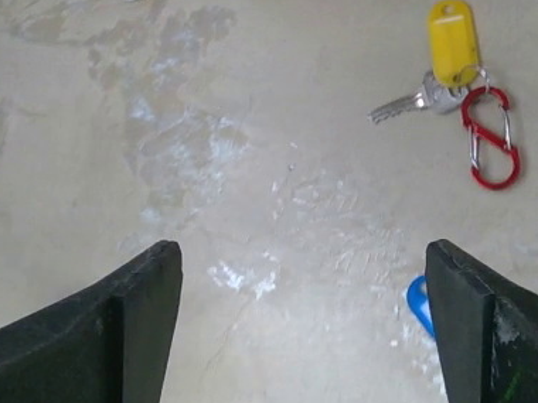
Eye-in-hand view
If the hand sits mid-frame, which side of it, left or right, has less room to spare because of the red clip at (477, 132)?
right
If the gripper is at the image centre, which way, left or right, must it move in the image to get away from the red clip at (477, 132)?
left
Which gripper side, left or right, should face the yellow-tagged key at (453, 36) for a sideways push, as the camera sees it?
right
